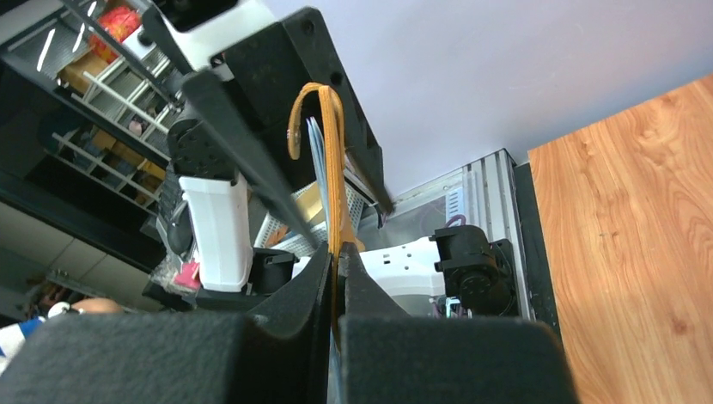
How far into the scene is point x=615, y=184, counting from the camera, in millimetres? 517 millimetres
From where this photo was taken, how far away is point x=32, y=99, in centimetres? 341.8 centimetres
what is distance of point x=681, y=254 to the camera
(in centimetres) 41.7 centimetres
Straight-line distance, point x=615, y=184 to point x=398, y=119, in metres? 0.365 metres
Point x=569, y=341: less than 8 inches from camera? no
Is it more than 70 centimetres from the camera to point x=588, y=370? no
